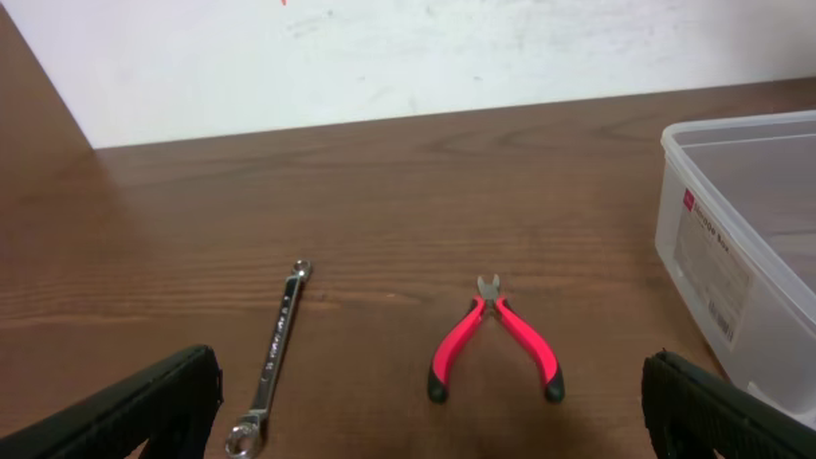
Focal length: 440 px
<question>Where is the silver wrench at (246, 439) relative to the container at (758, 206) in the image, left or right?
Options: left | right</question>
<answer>left</answer>
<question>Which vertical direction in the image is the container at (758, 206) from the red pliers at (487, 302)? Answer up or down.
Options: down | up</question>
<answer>up</answer>
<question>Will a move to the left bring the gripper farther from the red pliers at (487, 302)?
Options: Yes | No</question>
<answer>Yes</answer>
